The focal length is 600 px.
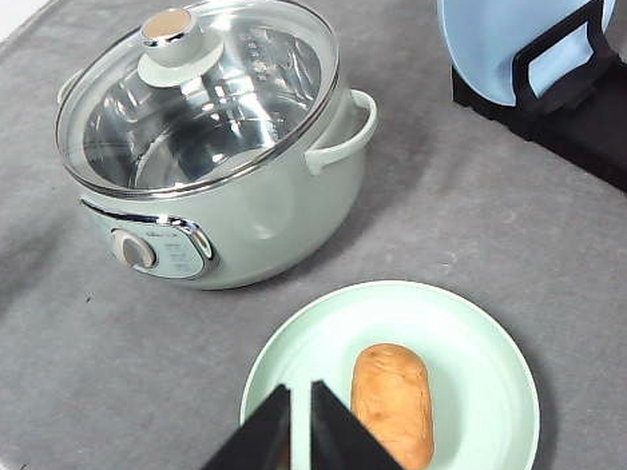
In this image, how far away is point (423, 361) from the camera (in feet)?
1.44

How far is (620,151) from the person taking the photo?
517 mm

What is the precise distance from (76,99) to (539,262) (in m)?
0.41

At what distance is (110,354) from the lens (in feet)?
1.68

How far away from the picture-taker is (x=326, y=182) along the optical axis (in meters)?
0.47

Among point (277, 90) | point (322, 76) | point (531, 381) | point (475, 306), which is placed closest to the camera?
point (531, 381)

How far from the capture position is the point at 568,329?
43.9 cm

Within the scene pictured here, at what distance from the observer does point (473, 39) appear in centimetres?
53.6

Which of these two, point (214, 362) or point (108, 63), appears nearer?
point (214, 362)

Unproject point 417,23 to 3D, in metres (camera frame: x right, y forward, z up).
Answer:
(0.120, 0.713, 0.244)

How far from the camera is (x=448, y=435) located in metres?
0.40

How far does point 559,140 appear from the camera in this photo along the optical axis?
53.2 centimetres

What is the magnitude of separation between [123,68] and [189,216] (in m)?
0.20

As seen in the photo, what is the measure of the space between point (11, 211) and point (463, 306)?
0.50 m

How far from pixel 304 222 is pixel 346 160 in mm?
58

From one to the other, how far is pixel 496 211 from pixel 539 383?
0.16m

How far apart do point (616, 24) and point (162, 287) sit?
0.52m

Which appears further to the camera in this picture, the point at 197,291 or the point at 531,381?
the point at 197,291

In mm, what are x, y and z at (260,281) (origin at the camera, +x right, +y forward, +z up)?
(-45, 504, -39)

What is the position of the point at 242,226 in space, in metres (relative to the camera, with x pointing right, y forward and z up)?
(-0.053, 0.447, 0.006)

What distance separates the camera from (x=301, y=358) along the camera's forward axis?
45.7cm

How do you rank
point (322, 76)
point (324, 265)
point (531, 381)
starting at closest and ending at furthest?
point (531, 381), point (322, 76), point (324, 265)

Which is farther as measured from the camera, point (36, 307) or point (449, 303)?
point (36, 307)
